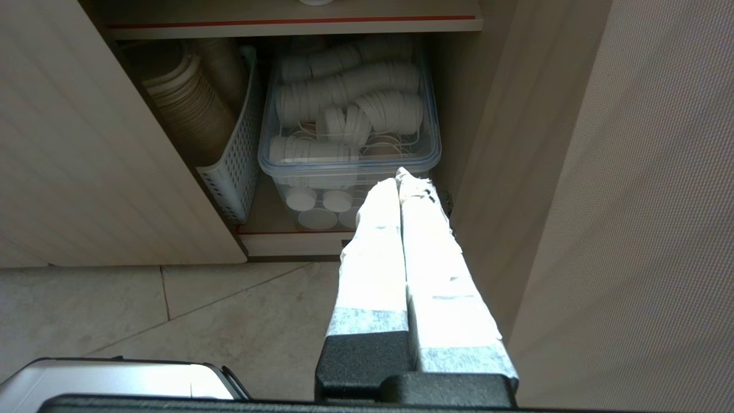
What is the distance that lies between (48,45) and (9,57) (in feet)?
0.163

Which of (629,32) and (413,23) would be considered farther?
(413,23)

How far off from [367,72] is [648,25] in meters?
0.590

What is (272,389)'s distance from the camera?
70.1 cm

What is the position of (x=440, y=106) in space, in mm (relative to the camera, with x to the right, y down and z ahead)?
(137, -193, 707)

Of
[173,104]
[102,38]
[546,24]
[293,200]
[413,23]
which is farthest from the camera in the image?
[293,200]

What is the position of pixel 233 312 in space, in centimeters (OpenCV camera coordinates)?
(-29.0, 22.4, 78.4)

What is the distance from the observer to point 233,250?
0.744 m

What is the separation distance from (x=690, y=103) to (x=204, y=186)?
576 mm

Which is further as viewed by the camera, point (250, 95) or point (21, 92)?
point (250, 95)

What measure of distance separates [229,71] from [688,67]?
696mm

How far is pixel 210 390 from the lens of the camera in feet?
1.519

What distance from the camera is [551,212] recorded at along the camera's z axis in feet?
1.047

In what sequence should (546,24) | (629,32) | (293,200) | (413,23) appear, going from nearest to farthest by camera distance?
(629,32) → (546,24) → (413,23) → (293,200)

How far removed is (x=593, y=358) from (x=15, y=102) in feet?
2.092

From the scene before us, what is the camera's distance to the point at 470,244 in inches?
22.07

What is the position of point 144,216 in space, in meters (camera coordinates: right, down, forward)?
(-0.385, 0.016, 0.628)

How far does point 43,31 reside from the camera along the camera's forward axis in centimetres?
34.7

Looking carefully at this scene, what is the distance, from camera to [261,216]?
793 millimetres

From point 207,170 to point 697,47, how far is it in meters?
0.627

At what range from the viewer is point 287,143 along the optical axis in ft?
2.094

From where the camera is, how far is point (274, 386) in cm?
70.3

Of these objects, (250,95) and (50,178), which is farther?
(250,95)
